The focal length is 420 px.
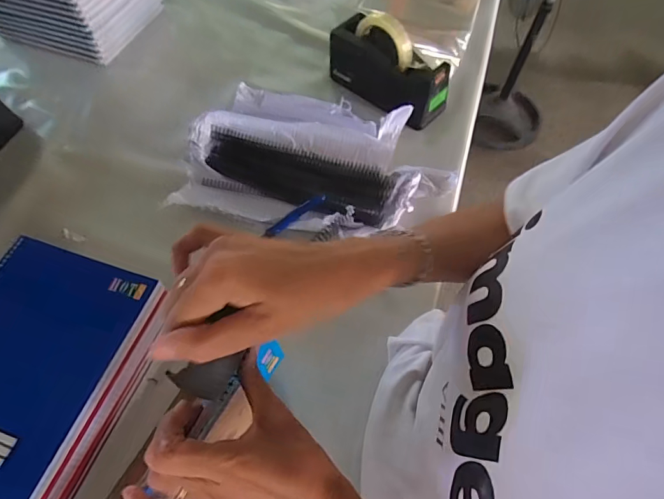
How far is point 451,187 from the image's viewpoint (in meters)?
0.60

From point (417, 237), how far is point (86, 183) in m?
0.54

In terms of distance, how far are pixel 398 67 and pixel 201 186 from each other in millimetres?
348

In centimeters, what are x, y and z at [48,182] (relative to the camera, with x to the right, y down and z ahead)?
(-42.2, -9.9, 62.1)

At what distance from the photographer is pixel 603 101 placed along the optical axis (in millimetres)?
1616

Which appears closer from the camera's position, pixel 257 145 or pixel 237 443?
pixel 237 443

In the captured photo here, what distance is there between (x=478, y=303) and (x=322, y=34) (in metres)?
0.68

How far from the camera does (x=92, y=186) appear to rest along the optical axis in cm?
60.7

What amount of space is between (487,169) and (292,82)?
103.0cm

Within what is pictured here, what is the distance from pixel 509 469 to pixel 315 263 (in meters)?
0.15

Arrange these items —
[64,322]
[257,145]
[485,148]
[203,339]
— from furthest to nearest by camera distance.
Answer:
1. [485,148]
2. [257,145]
3. [64,322]
4. [203,339]

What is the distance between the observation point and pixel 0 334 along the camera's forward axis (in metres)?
0.46

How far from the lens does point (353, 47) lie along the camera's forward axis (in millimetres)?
640

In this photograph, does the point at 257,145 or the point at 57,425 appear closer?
the point at 57,425

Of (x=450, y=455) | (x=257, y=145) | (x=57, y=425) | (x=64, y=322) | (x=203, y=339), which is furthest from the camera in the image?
(x=257, y=145)

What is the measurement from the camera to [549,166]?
1.107ft

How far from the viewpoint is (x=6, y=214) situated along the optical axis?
595 millimetres

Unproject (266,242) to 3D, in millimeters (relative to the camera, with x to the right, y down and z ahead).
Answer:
(-40, -4, 251)

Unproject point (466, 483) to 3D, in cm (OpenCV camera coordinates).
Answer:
(7.4, 12.8, 22.9)

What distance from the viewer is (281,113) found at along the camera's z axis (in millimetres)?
663

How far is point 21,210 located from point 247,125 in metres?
0.35

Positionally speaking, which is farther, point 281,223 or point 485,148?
point 485,148

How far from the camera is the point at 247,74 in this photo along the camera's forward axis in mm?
745
